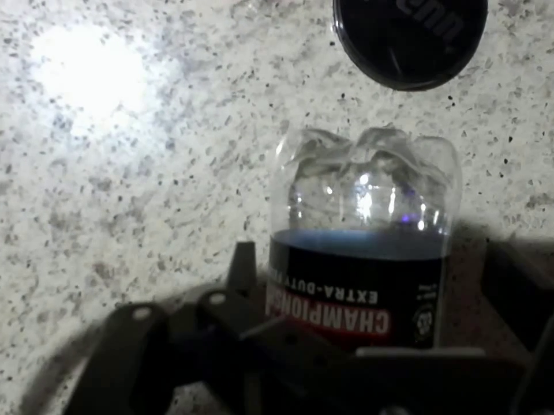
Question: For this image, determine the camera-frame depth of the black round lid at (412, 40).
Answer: The black round lid at (412, 40) sits about 20.6 cm away.

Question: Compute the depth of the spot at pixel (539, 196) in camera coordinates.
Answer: About 23.0 cm from the camera.

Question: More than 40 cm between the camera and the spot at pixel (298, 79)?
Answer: no

